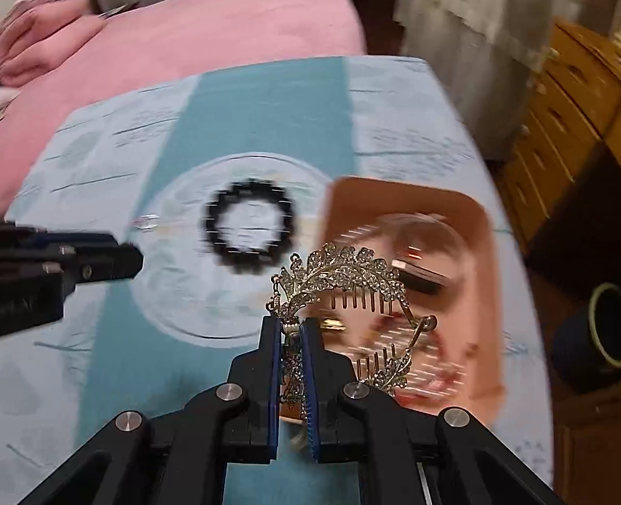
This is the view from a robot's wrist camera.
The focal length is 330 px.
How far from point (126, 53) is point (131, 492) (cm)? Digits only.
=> 140.6
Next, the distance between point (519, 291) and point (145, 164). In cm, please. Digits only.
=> 42.4
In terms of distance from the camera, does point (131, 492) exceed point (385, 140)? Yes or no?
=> No.
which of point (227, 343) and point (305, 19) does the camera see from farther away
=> point (305, 19)
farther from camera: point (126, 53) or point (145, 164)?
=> point (126, 53)
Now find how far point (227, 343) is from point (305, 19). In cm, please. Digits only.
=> 105.7
